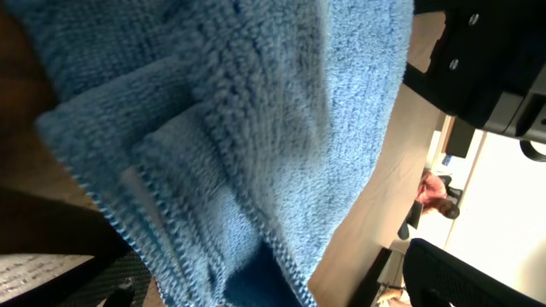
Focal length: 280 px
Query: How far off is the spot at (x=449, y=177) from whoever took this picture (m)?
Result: 3.05
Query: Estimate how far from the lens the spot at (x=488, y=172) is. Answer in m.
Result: 2.94
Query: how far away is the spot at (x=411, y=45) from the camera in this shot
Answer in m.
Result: 0.31
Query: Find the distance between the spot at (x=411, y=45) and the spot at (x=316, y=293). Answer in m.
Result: 0.29
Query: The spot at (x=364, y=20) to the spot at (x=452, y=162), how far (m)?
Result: 3.60
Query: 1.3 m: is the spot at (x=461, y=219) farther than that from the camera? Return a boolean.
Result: True
